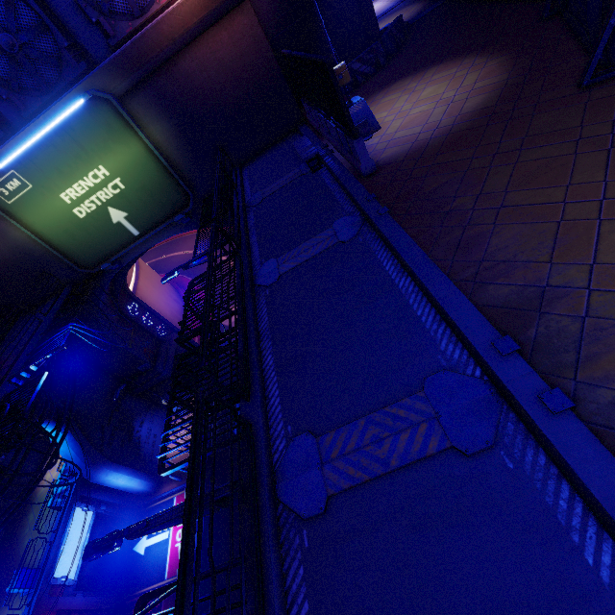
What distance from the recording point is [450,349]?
4.40 m

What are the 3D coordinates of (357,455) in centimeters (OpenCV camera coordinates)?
(67, 196, 406)

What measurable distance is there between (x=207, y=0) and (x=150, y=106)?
4.48 metres

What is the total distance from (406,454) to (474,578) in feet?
3.99

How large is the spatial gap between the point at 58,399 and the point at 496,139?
2482 cm

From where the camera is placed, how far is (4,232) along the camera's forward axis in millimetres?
15352

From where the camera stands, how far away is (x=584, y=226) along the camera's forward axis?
4484mm

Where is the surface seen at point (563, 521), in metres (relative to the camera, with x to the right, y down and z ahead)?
(2.38, 1.99, 2.86)

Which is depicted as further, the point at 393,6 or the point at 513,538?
the point at 393,6

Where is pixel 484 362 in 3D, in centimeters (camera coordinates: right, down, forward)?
(228, 71, 395)

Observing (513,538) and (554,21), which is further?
(554,21)

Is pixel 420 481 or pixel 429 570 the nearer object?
pixel 429 570

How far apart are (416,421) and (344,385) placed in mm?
1222

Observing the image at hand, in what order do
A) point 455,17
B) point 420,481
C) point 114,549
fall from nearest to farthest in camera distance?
point 420,481
point 114,549
point 455,17

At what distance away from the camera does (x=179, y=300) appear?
3425cm

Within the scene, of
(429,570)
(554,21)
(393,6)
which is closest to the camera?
(429,570)

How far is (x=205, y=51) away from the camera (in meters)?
12.5

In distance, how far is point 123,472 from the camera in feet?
65.8

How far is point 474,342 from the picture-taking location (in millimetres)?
4148

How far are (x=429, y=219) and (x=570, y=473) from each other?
15.3 ft

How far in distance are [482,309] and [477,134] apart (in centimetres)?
521

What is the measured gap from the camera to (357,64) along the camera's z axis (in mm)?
13992

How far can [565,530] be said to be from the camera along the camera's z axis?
111 inches
